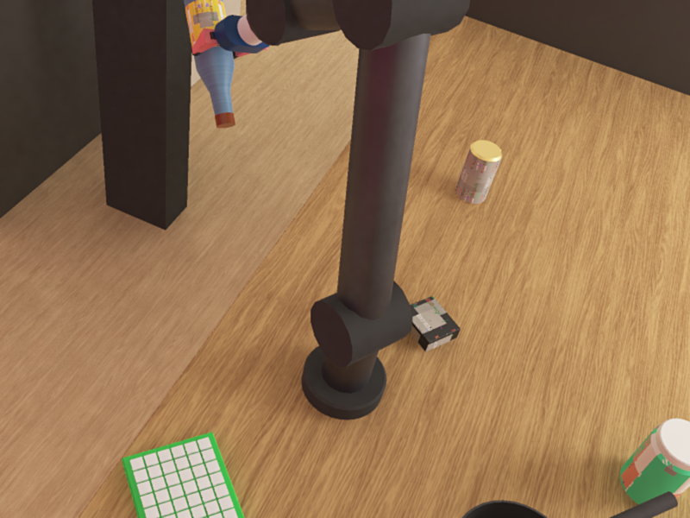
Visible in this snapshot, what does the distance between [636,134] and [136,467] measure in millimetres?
1437

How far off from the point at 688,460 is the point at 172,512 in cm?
71.2

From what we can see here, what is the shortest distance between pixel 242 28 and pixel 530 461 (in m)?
0.781

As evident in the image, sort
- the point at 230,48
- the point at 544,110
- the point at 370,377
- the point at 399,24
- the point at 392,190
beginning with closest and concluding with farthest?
the point at 399,24
the point at 392,190
the point at 230,48
the point at 370,377
the point at 544,110

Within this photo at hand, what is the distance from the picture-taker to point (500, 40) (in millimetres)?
2099

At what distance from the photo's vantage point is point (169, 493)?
1.030m

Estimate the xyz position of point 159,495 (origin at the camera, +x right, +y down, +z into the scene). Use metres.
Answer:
(-0.248, 0.317, 1.022)

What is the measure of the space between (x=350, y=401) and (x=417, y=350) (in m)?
0.187

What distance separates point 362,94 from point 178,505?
0.588 m

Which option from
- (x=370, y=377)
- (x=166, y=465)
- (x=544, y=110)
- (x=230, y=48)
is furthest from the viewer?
(x=544, y=110)

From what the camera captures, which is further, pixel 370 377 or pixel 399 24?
pixel 370 377

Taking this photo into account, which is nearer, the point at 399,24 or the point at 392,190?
the point at 399,24

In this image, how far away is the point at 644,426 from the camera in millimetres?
1263

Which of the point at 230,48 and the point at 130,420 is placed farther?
the point at 130,420

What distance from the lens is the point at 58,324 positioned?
221.5 centimetres

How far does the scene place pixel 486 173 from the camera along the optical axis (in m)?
1.521

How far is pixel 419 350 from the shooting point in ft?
4.239

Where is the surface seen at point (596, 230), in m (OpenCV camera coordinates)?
(0.525, -0.059, 1.595)

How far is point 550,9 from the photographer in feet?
6.756

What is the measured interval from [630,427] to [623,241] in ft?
1.538

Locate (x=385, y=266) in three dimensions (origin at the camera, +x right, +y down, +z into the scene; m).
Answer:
(0.052, 0.010, 0.996)

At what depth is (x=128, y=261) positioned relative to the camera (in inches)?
95.52

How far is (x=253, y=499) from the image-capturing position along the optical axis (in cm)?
105.9
